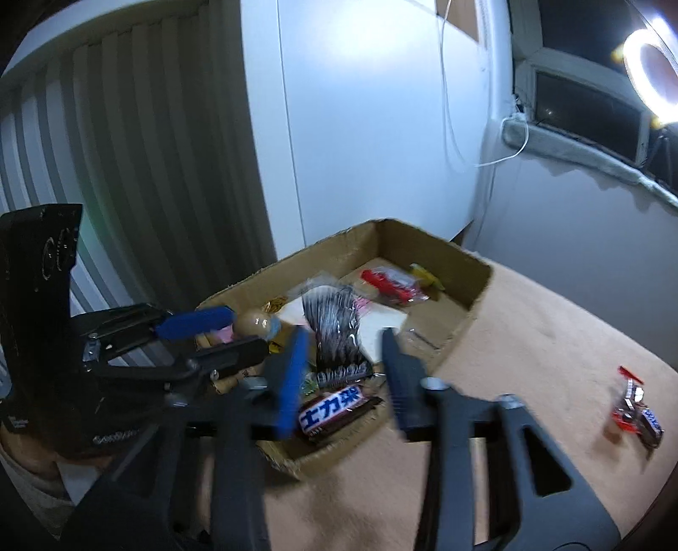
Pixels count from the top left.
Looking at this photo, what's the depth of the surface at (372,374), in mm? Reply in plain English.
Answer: The surface at (372,374) appears at a camera distance of 182mm.
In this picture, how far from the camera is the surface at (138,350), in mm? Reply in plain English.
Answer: The surface at (138,350) appears at a camera distance of 296mm.
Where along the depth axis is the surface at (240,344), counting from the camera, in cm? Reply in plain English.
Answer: The surface at (240,344) is at a depth of 13.1cm.
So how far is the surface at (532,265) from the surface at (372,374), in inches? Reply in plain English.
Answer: A string stretched from the surface at (532,265) to the surface at (372,374) would measure 27.8in.
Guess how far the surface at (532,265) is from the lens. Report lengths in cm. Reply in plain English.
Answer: The surface at (532,265) has a depth from the camera of 62.2cm.
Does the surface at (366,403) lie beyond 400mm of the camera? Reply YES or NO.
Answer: NO
